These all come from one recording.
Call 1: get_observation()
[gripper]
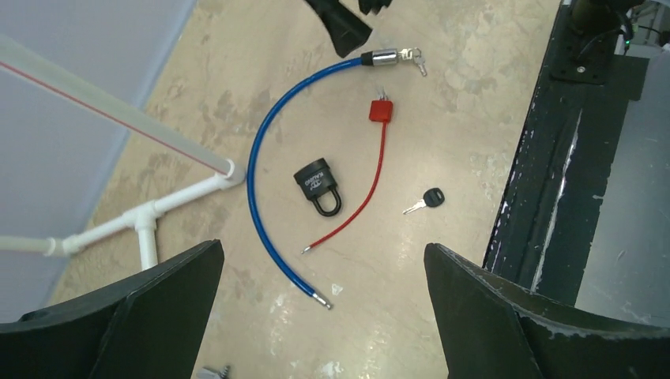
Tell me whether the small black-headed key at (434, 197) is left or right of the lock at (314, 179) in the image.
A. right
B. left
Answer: A
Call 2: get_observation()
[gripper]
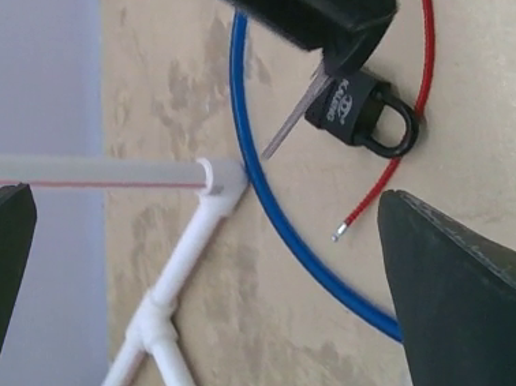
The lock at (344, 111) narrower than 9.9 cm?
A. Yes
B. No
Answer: A
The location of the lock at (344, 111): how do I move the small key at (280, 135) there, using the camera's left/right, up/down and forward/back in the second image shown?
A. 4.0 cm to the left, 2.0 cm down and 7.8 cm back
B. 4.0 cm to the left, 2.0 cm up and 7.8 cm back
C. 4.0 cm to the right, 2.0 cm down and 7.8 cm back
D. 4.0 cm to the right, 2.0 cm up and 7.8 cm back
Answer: D
